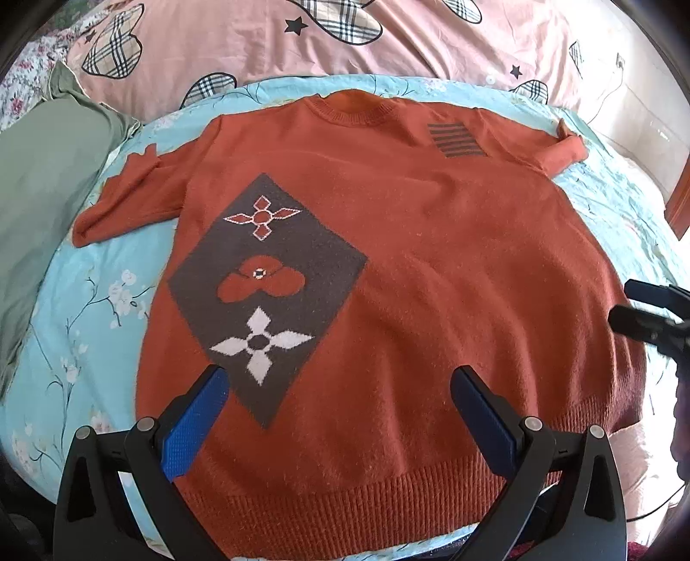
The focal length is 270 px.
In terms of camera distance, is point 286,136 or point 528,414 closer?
point 528,414

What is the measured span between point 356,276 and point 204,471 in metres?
0.18

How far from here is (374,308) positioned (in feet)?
0.64

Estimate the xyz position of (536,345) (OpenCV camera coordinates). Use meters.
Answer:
(0.157, 0.044, 0.167)

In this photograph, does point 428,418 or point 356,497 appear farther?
point 428,418

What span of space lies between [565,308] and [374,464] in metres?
0.20

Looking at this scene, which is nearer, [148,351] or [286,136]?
[148,351]

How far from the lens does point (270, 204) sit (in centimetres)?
25.6

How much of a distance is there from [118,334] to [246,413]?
155 mm

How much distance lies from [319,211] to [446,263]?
130 mm

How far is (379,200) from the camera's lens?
265 mm

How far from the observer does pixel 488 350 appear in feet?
0.55

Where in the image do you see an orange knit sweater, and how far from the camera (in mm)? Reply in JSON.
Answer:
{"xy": [432, 267], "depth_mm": 216}

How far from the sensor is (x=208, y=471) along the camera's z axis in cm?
12.4

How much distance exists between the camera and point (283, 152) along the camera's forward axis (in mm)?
300

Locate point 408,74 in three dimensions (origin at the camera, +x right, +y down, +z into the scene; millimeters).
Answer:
(155, -486, 441)

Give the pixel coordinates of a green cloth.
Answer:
(39,182)

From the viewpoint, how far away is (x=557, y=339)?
0.528ft

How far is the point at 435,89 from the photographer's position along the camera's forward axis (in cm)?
43.5
